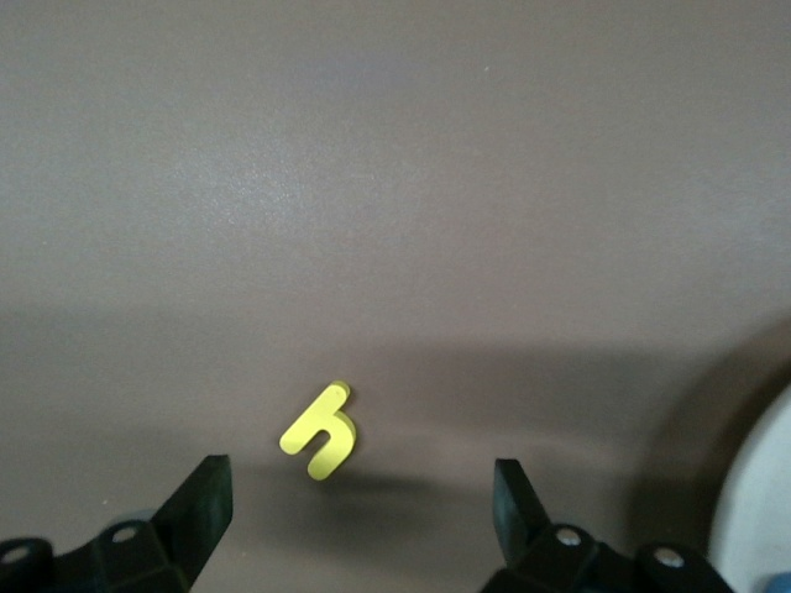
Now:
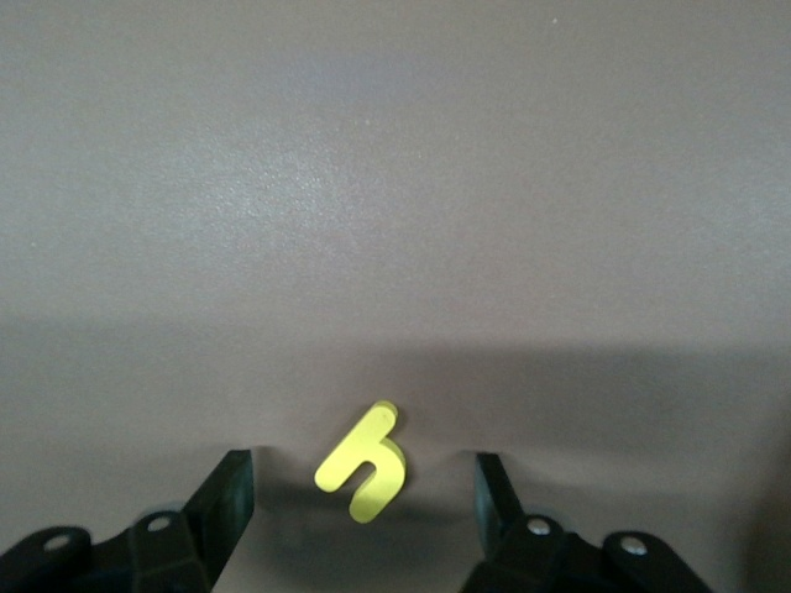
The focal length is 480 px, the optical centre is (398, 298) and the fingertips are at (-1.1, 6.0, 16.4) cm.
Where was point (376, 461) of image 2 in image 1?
[330, 429]
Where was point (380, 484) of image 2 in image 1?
[332, 449]
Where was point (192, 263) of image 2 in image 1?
[180, 262]
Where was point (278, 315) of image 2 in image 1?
[253, 308]
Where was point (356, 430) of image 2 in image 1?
[314, 404]
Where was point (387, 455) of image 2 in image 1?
[339, 425]
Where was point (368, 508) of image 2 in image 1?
[323, 468]
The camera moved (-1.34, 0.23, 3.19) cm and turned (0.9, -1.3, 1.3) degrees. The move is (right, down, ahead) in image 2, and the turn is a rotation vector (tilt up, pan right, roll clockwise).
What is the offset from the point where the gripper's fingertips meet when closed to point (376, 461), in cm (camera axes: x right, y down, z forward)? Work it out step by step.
Same point in image 1: (330, 429)
Lens distortion: small
Corrected for the turn = (330, 429) rotated by (-0.9, 1.3, -1.3) degrees = (344, 438)
Parallax in x = 344 - 376 = -32 px
Pixels from centre = 344 - 398 = -54 px
Depth = (focal length * move right - pixels from centre * move ahead) / parallax = (480 * (-1.34) - (-54) * 3.19) / (-32) = (-643.2 - (-172.26)) / (-32) = -470.94 / (-32) = 14.7 cm
Right of the camera = (x - centre x) * depth / focal length = (376 - 398) * 14.7 / 480 = -0.7 cm
Down from the camera = (y - centre y) * depth / focal length = (461 - 298) * 14.7 / 480 = 5.0 cm
From the fingertips = (right, down, depth) - fingertips = (-0.7, 5.0, 14.7) - (-1.1, 6.0, 16.4) = (0.4, -1.0, -1.7) cm
Would closing now pinch that exact spot? maybe
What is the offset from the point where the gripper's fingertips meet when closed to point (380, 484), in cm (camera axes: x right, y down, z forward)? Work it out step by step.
Same point in image 1: (332, 449)
Lens distortion: small
Corrected for the turn = (332, 449) rotated by (-0.9, 1.3, -1.3) degrees = (346, 458)
Parallax in x = 346 - 380 = -34 px
Pixels from centre = 346 - 398 = -52 px
Depth = (focal length * move right - pixels from centre * move ahead) / parallax = (480 * (-1.34) - (-52) * 3.19) / (-34) = (-643.2 - (-165.88)) / (-34) = -477.32 / (-34) = 14.0 cm
Right of the camera = (x - centre x) * depth / focal length = (380 - 398) * 14.0 / 480 = -0.5 cm
Down from the camera = (y - centre y) * depth / focal length = (484 - 298) * 14.0 / 480 = 5.4 cm
From the fingertips = (right, down, depth) - fingertips = (-0.5, 5.4, 14.0) - (-1.1, 6.0, 16.4) = (0.6, -0.6, -2.4) cm
Would closing now pinch that exact spot? yes
